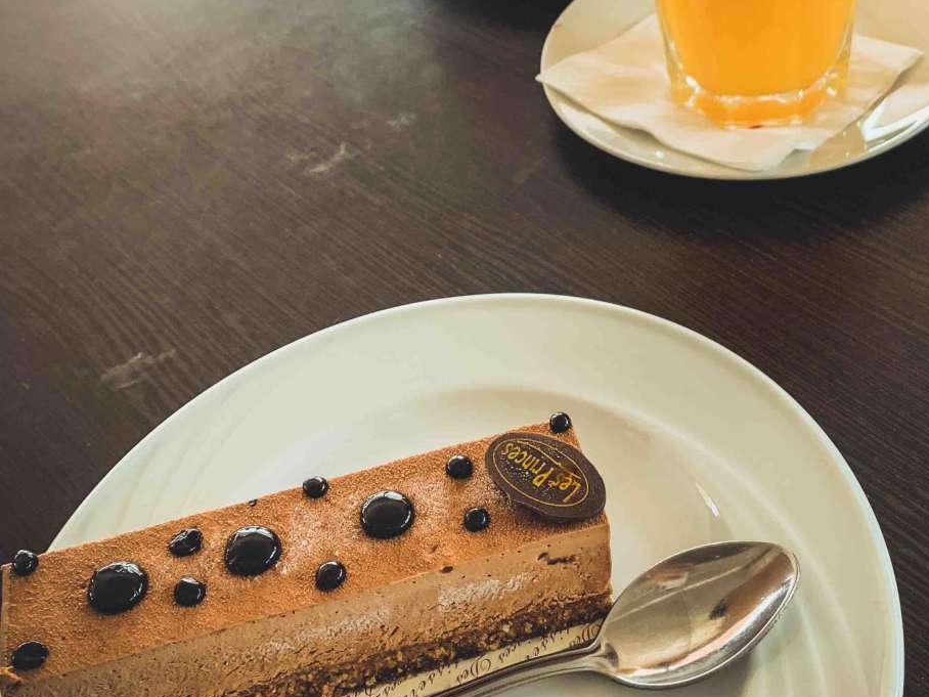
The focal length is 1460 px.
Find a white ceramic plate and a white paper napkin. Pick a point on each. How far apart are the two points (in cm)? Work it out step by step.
White ceramic plate: at (876, 15), depth ~ 52.4 cm
White paper napkin: at (652, 110), depth ~ 49.1 cm
Difference in the image plane ~ 8.9 cm
Depth difference = 52.4 - 49.1 = 3.3 cm
Distance = sqrt(difference in the image plane**2 + depth difference**2) = sqrt(8.9**2 + 3.3**2) = 9.5 cm
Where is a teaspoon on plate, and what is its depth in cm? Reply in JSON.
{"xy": [622, 651], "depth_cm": 34.4}
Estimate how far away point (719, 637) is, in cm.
33.6
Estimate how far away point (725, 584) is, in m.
0.34
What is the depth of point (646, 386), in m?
0.39
